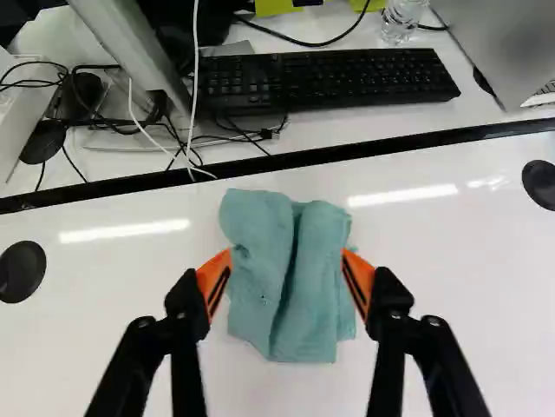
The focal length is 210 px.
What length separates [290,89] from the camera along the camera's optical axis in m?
0.332

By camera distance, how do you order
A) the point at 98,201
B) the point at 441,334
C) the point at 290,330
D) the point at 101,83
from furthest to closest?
1. the point at 101,83
2. the point at 98,201
3. the point at 290,330
4. the point at 441,334

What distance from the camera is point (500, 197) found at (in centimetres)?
31.8

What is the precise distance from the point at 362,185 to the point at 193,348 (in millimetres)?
302

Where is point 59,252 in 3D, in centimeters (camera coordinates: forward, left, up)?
(29.7, 33.4, -5.3)

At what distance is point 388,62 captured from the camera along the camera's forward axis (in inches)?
14.11

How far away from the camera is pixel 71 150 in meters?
0.339

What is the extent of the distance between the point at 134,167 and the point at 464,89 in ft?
1.943

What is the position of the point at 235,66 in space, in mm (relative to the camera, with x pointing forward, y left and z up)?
(350, 85, 256)

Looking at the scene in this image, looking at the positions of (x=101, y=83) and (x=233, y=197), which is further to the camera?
(x=101, y=83)

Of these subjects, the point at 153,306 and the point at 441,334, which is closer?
the point at 441,334

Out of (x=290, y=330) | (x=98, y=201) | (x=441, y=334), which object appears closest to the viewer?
(x=441, y=334)

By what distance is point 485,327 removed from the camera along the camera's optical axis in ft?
0.875

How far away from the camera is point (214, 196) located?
1.057 ft

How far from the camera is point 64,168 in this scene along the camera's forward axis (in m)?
0.331

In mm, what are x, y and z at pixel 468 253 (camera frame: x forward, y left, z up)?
(294, -264, -53)

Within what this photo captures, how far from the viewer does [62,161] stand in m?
0.335

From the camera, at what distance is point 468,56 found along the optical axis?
382 mm

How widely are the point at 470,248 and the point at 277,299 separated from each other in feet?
0.942

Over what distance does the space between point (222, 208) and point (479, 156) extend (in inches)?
16.61

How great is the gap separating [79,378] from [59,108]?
40.5 cm

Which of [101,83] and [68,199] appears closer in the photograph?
[68,199]

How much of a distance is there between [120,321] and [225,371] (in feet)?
0.504
